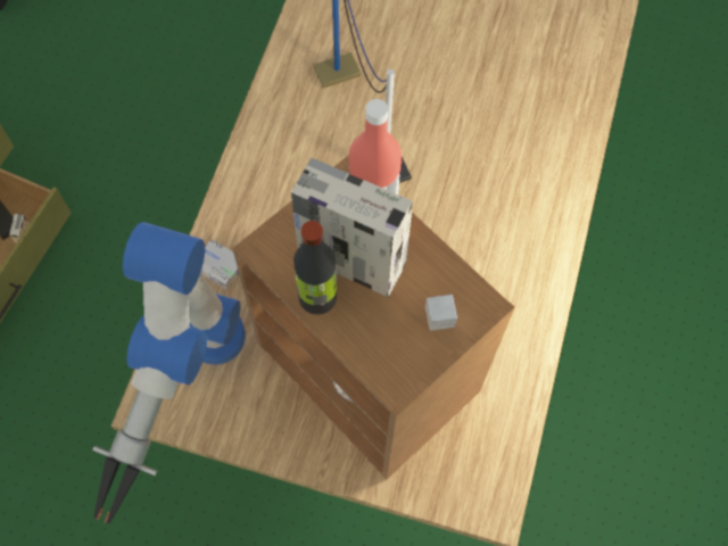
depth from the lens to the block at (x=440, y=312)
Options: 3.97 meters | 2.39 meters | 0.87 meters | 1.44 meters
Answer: 1.44 meters
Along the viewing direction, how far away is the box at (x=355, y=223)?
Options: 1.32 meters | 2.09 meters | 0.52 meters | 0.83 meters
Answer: 1.32 meters
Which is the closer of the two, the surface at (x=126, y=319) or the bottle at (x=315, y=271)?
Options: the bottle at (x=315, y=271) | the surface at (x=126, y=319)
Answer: the bottle at (x=315, y=271)
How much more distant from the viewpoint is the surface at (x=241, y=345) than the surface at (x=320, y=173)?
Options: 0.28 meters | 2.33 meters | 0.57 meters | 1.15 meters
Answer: 0.57 meters
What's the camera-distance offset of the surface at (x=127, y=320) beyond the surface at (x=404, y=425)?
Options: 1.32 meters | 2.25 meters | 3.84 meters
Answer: 1.32 meters
